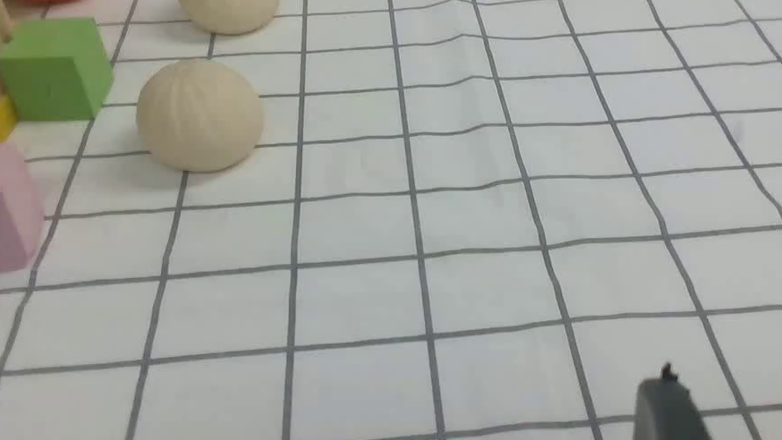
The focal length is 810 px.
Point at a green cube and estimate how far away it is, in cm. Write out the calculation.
Pixel: (54, 68)
Endpoints: (52, 20), (56, 119)
Size in pixels = sqrt((56 - 52)^2 + (119 - 20)^2) = 99 px
True size: about 4.6 cm
Distance = focal length * true size / size in pixels = 810 * 4.6 / 99 = 37.6 cm
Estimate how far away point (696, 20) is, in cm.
43.9
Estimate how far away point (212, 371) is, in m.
0.276
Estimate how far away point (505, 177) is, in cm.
34.9
